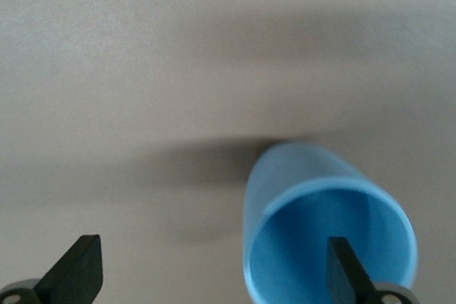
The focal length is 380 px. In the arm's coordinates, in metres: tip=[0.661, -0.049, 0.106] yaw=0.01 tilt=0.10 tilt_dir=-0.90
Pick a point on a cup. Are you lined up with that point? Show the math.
Cup: pixel (306, 204)
Where the gripper would land: (213, 180)
Gap right in the image ≈ 0.064 m
Gap up in the image ≈ -0.019 m
Image right, in the arm's axes = (cos(yaw), sin(yaw)) = (cos(0.01), sin(0.01)) = (1.000, 0.010)
Image up, in the arm's axes = (-sin(yaw), cos(yaw)) = (-0.010, 1.000)
Move = gap right × image right + gap up × image up = 0.064 × (1.000, 0.010) + (-0.019) × (-0.010, 1.000) = (0.064, -0.018) m
Goal = tip + move = (0.661, -0.049) + (0.064, -0.018) = (0.725, -0.067) m
Distance to move = √(0.064² + (-0.018)²) = 0.066 m
Lined up (within 0.02 m)? 0.066 ≥ 0.02, so no
